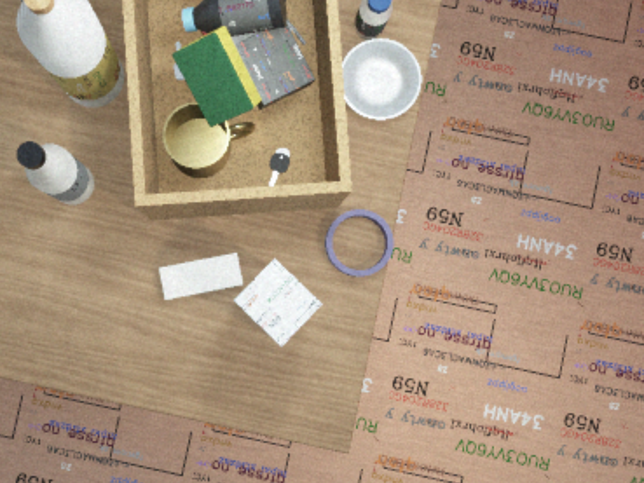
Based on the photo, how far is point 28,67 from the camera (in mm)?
1150

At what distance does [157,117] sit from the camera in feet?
3.798

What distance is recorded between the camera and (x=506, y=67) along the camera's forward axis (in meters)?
2.006

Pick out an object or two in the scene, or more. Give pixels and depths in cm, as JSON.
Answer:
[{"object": "bottle", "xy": [239, 11], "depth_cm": 102.7}, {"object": "box", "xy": [278, 302], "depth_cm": 96.3}]

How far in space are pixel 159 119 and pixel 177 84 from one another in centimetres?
5.5

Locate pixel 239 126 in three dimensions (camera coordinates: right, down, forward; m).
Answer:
(-0.108, -0.151, 1.089)

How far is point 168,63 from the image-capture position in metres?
1.165

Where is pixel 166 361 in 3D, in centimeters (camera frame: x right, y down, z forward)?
(-21.6, 16.7, 113.6)

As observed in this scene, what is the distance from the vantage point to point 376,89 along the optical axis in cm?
118.6

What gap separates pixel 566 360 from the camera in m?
1.966

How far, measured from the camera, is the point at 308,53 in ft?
3.881

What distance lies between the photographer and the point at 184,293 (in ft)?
3.684
